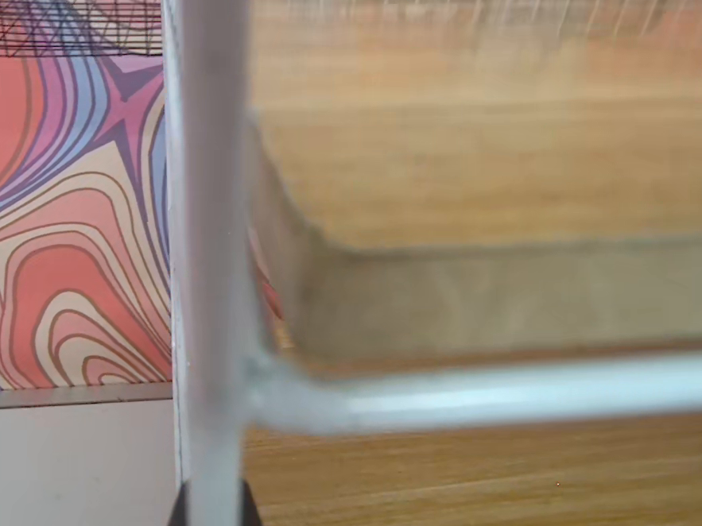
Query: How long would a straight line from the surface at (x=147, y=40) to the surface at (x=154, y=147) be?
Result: roughly 8.7 cm
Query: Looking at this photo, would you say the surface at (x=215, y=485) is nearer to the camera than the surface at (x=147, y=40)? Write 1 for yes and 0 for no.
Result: 1
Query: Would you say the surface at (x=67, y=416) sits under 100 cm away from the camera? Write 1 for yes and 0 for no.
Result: 1
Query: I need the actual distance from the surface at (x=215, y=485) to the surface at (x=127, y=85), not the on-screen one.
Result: My estimate is 41.5 cm.
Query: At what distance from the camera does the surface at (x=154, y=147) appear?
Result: I'd say 44.1 cm.
